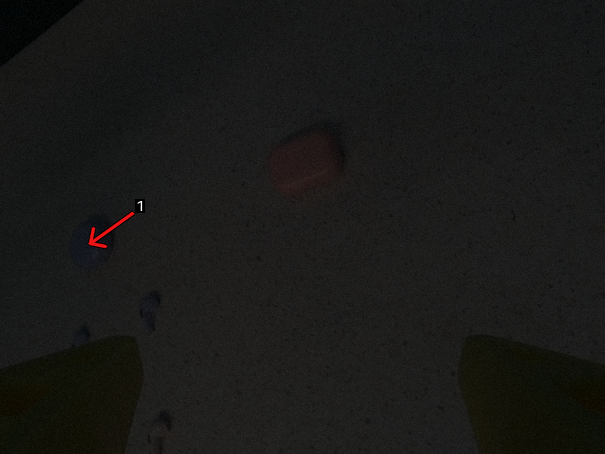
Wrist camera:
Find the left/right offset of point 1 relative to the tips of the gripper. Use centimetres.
Left: 20.2 centimeters.
